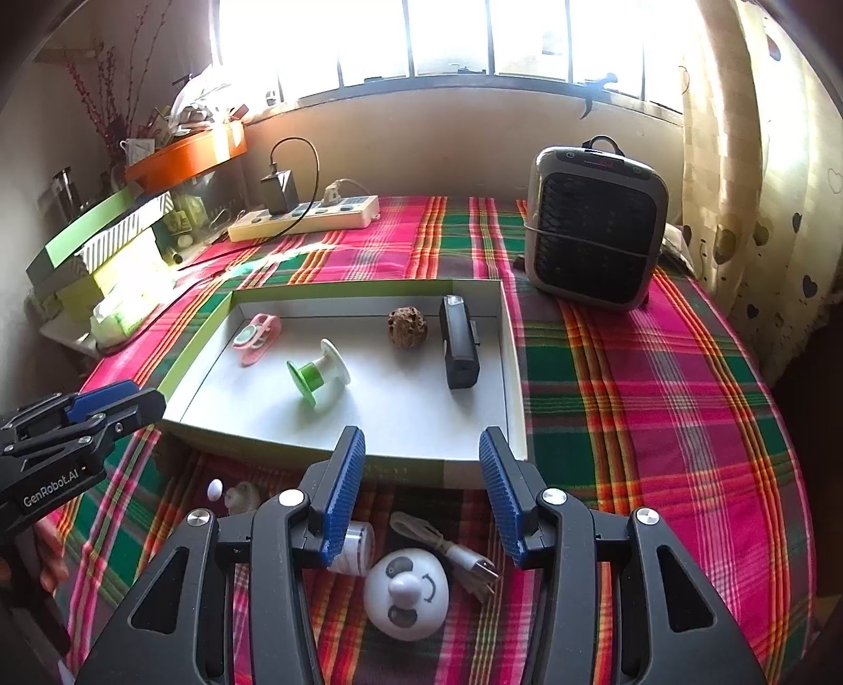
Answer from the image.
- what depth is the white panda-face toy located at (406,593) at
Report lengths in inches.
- 4.1 inches
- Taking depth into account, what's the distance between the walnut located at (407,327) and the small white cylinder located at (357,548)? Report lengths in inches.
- 5.7 inches
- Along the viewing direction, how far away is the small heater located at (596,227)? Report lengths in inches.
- 8.2 inches
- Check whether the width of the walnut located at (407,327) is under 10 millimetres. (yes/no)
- No
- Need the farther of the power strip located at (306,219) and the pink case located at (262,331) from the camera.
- The power strip
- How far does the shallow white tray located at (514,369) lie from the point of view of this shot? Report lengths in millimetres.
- 176 millimetres
